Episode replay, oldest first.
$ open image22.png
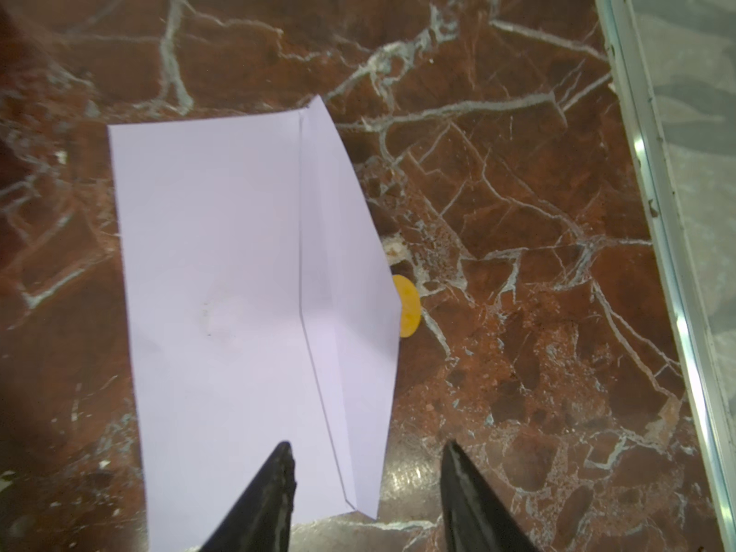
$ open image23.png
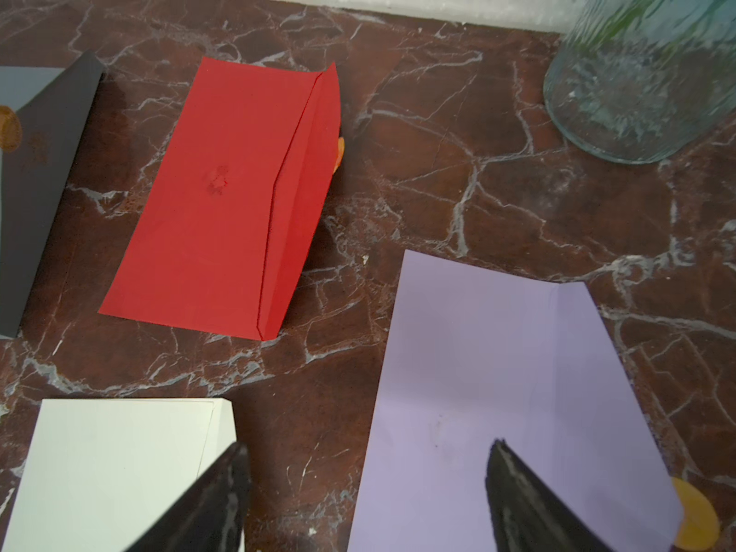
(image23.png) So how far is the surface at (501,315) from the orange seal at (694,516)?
150 millimetres or so.
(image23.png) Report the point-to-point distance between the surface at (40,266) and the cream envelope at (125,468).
Best guess: 148 millimetres.
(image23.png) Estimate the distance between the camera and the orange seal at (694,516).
It's roughly 183 millimetres from the lens.
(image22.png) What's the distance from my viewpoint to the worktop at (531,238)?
About 200 millimetres from the camera.
